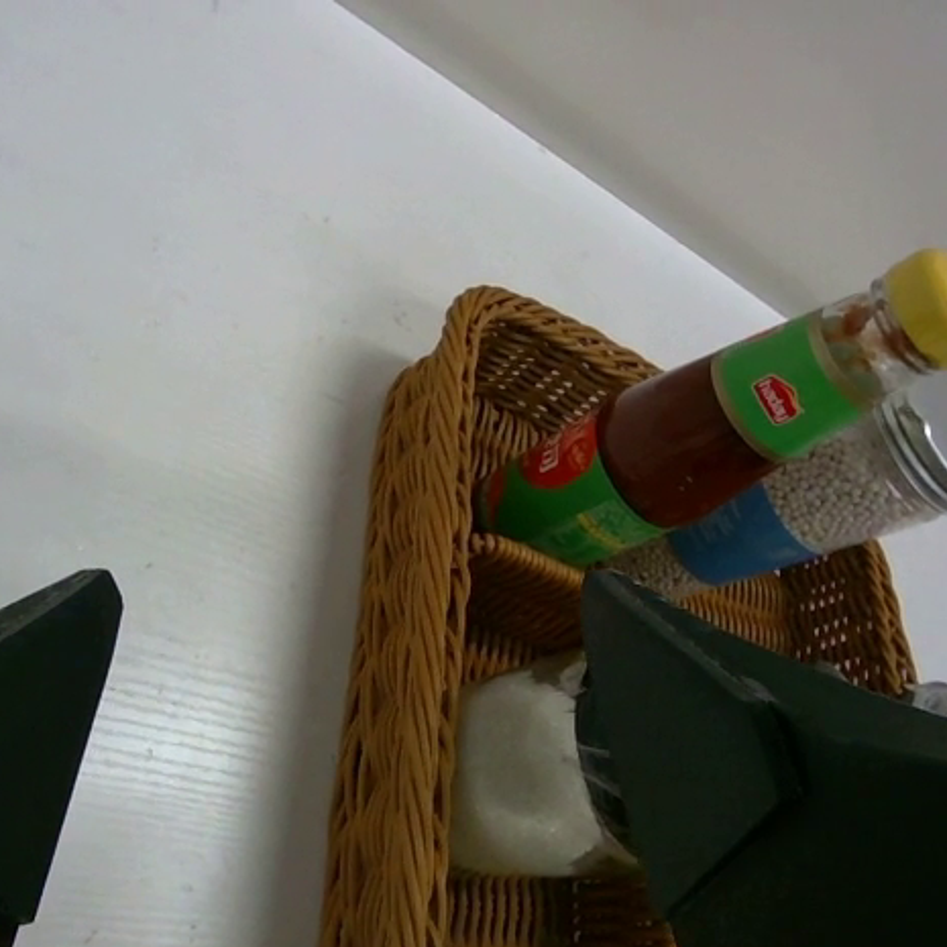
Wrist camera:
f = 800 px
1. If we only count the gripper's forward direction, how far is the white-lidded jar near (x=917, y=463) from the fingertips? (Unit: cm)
9.8 cm
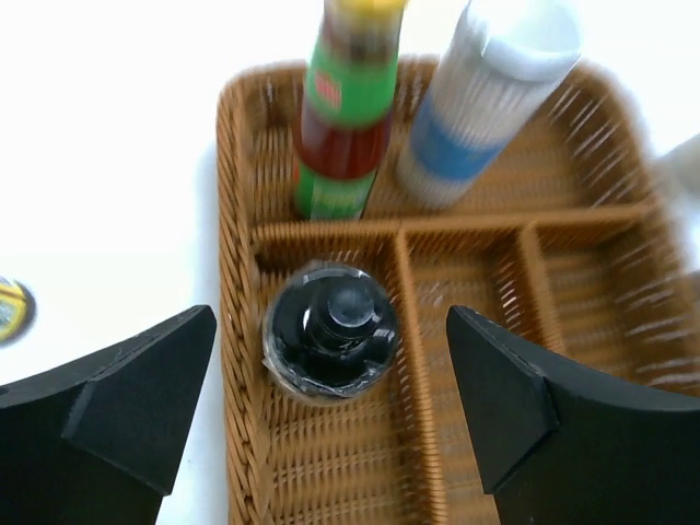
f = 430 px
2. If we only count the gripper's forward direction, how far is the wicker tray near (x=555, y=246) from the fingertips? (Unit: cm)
13.2 cm
